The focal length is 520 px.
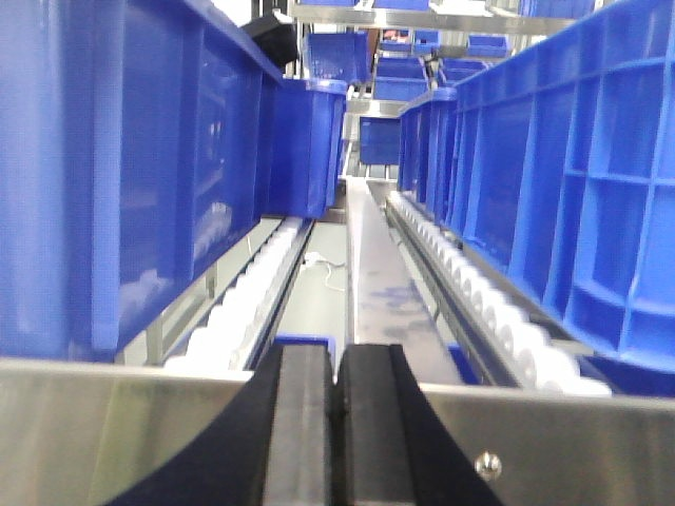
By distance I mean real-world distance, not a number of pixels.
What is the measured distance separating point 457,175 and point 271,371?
1.580ft

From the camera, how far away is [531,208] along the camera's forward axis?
350 millimetres

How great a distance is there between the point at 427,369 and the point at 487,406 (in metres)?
0.083

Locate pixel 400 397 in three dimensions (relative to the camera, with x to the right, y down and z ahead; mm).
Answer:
(13, 29, 88)

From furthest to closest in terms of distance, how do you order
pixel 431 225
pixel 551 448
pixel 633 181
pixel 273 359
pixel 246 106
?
pixel 431 225 > pixel 246 106 > pixel 633 181 > pixel 551 448 > pixel 273 359

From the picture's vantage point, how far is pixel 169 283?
11.88 inches

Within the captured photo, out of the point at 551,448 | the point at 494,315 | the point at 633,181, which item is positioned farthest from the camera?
the point at 494,315

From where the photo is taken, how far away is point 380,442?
0.076 meters

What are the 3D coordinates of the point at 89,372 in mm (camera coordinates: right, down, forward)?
(-73, 44, 161)

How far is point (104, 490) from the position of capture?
16.0 centimetres

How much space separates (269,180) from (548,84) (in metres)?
0.387

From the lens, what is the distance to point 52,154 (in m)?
0.191

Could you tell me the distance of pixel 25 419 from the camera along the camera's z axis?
162 mm

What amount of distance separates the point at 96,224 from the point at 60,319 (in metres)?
0.038

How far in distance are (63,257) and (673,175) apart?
24.7 centimetres

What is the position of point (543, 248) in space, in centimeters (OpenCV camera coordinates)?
(13.7, 1.2, 32.9)

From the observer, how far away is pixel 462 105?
542mm

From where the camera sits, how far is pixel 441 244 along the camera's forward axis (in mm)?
544

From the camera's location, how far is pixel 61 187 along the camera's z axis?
0.645 feet

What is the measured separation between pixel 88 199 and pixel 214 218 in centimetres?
19.6

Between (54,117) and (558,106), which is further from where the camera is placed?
(558,106)

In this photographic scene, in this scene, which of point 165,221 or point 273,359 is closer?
point 273,359

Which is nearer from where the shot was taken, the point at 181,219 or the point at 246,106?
the point at 181,219
